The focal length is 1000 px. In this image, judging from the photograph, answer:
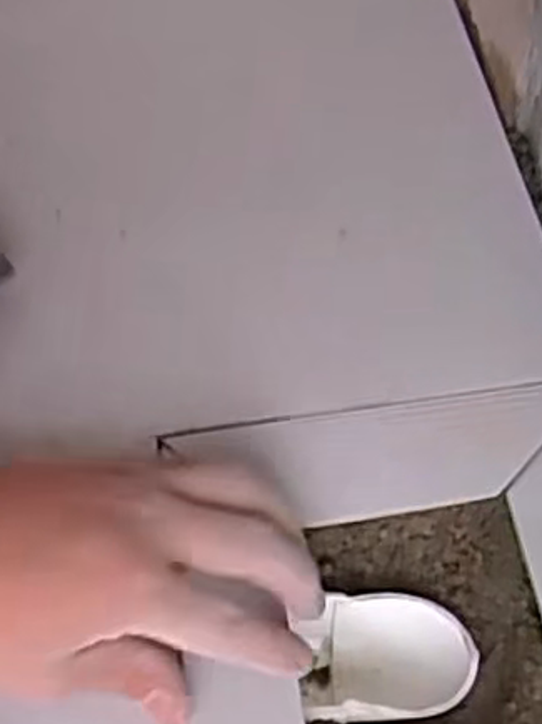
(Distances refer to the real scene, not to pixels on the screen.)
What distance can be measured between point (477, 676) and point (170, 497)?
156 millimetres

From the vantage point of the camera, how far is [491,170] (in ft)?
1.790

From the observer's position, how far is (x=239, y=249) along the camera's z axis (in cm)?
57.7

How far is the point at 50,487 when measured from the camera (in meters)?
0.365

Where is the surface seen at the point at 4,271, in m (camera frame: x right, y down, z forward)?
(-0.125, -0.043, 0.466)

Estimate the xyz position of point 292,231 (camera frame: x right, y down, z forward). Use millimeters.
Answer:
(13, -76, 573)

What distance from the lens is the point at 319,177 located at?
0.559 meters

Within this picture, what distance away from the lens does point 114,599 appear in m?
0.351

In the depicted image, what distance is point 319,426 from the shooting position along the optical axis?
44.7cm

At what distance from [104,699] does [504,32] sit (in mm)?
385

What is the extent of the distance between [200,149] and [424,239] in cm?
13.7

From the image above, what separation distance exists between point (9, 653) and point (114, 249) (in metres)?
0.272

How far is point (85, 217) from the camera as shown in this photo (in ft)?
1.850

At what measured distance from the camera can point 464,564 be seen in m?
0.444

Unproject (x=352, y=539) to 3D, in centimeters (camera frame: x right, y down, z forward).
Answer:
(3.6, 7.7, 45.1)

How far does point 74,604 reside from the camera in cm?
35.0

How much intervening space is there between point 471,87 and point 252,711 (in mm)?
331

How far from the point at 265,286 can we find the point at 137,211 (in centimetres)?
8.6
